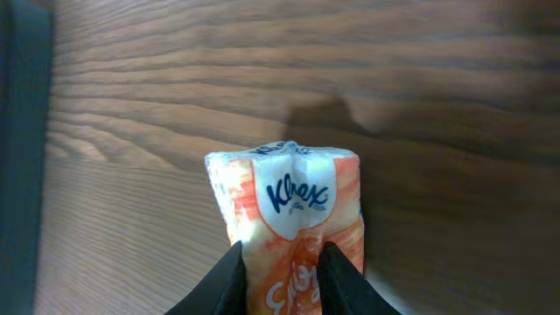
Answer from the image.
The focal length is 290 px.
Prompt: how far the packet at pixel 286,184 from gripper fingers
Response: Looks like 0.032 m.

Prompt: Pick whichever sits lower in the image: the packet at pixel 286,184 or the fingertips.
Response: The fingertips are lower in the image.

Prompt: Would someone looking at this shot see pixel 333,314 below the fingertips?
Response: Yes.

